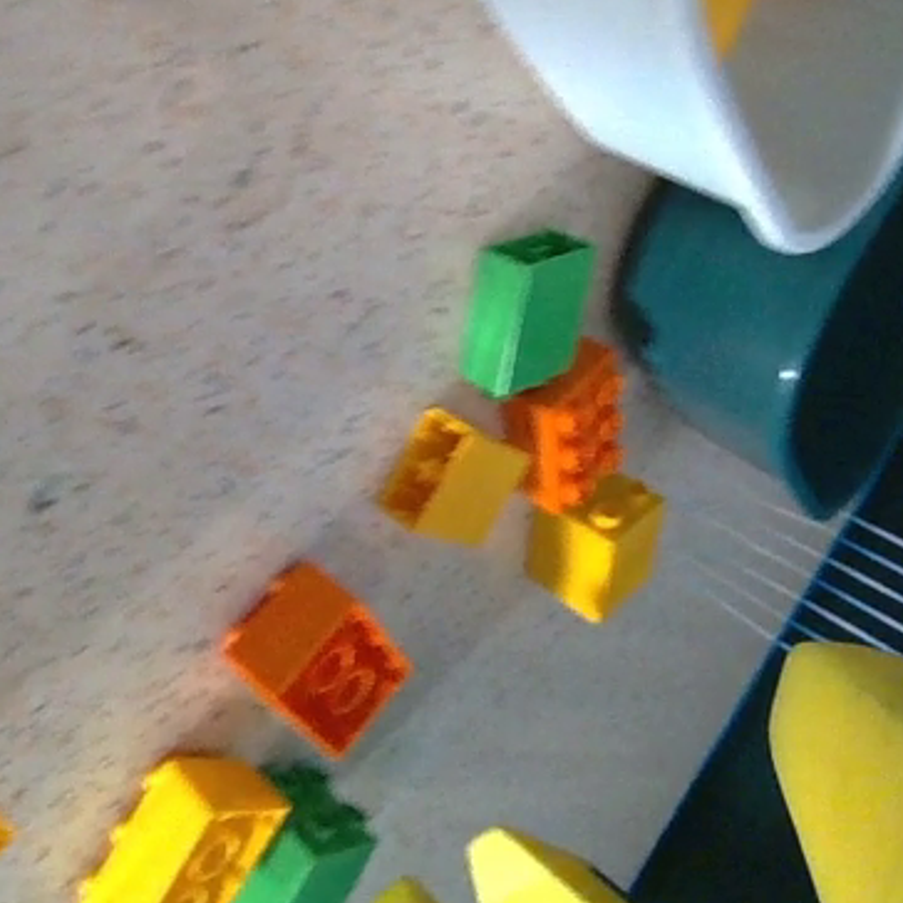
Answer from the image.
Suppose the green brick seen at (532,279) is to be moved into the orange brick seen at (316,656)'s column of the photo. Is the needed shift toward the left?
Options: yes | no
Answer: yes
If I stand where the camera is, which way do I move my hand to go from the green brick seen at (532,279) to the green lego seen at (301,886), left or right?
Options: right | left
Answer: left
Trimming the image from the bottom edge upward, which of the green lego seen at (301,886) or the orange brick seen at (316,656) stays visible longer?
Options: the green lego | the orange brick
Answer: the orange brick
